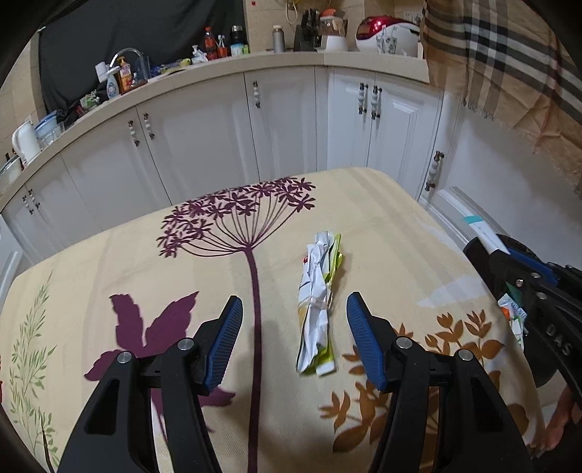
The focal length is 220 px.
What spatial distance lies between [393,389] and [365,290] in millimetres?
90

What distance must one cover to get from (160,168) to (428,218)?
96.3cm

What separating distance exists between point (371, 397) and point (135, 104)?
38.86 inches

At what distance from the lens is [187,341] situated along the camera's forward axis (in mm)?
72

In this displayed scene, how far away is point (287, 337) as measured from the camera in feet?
0.43

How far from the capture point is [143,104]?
568 mm

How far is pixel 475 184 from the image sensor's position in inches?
14.64

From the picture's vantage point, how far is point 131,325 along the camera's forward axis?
0.13 meters

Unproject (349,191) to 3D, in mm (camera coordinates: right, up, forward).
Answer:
(58, 55, 224)

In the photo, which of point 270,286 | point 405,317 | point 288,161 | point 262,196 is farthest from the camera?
point 288,161

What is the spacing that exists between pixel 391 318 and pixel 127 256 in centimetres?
24.5

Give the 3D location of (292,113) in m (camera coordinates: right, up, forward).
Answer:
(-0.007, 0.561, 0.839)

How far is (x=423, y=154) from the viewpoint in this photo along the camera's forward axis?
49.8cm

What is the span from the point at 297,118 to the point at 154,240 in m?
0.88

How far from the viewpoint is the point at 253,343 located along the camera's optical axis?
0.419 feet

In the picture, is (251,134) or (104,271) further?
(251,134)

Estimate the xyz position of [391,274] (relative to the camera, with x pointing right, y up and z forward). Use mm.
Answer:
(72, -22, 154)

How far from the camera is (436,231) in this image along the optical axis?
0.18m

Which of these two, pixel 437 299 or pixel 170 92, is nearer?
pixel 437 299

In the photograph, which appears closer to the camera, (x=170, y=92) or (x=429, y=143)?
(x=429, y=143)

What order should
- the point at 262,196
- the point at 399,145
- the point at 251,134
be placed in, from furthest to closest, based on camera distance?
1. the point at 251,134
2. the point at 399,145
3. the point at 262,196

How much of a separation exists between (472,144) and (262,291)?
523 millimetres

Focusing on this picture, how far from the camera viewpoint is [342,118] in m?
0.79
